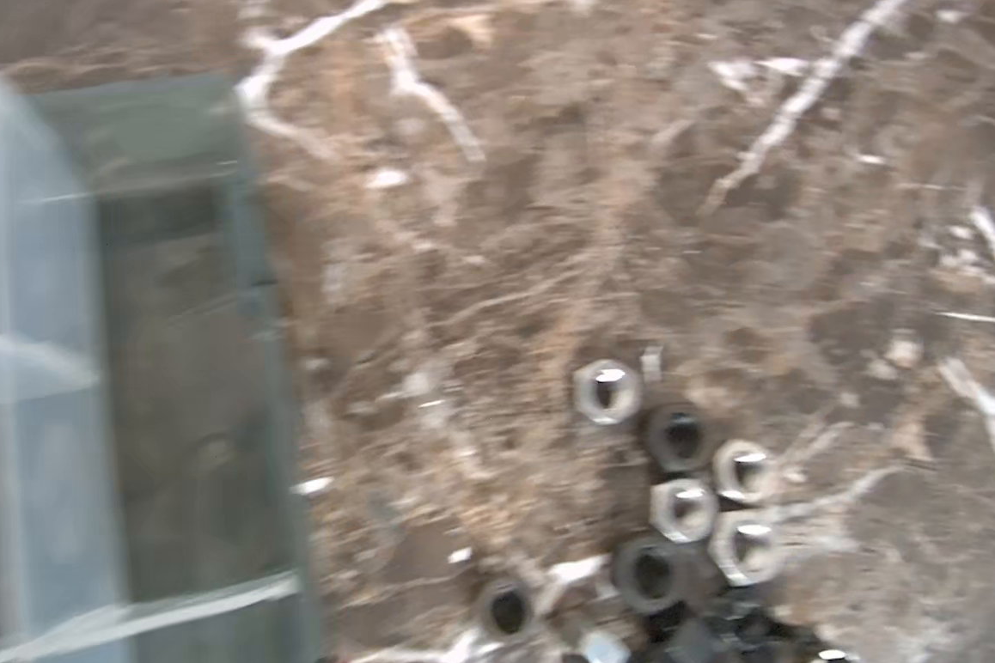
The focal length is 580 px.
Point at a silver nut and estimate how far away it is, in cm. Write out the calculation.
Pixel: (603, 382)
Edges: (573, 392), (641, 392)
Size in pixels = 641 - 573 = 68 px
Physical size ≈ 2.6 cm
Distance = focal length · physical size / size in pixels = 580 · 2.6 / 68 = 22.2 cm
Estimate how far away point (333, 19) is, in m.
0.250
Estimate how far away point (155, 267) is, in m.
0.216
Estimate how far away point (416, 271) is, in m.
0.228
